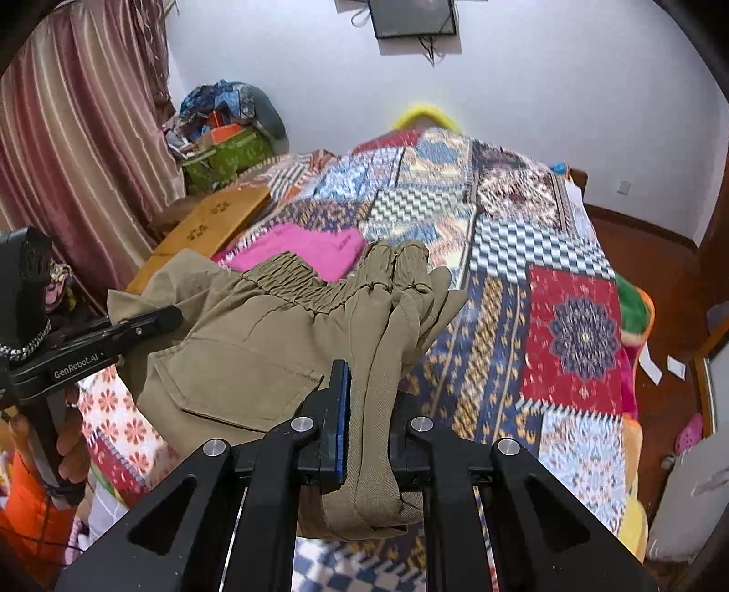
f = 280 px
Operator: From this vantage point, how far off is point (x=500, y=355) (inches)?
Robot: 11.1 in
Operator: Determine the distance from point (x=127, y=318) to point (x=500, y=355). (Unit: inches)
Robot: 13.8 in
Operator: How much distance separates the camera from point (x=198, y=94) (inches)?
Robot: 46.9 in
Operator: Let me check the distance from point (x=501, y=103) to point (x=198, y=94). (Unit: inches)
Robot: 69.1 in
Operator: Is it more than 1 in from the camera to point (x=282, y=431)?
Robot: Yep
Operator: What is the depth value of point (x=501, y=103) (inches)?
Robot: 39.6 in
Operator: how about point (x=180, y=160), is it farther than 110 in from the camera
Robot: Nope
